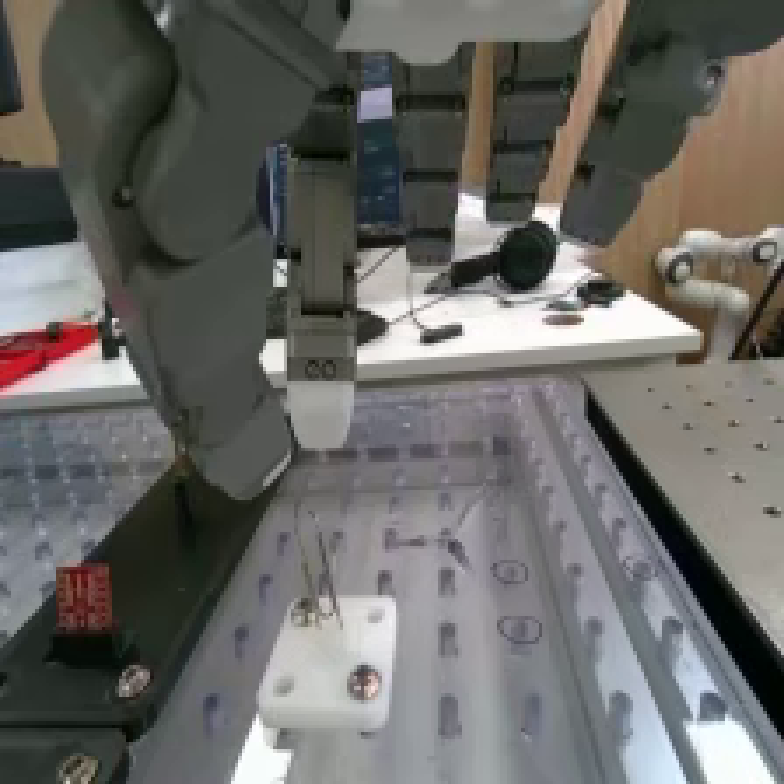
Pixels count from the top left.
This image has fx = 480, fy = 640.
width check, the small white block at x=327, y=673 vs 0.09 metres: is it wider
no
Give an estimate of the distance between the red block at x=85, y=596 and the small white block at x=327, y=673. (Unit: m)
0.09
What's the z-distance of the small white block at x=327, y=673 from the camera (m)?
0.15
